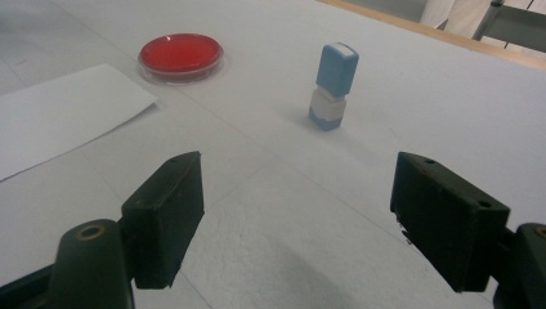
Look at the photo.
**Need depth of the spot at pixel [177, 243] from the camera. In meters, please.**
I'd estimate 0.075 meters.

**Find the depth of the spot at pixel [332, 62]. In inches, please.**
Estimated at 7.3 inches.

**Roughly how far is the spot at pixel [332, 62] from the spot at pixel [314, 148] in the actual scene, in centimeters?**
Estimated: 6.1 centimeters.

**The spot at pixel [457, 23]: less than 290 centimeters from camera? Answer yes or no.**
yes

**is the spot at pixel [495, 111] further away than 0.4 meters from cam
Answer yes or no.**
no

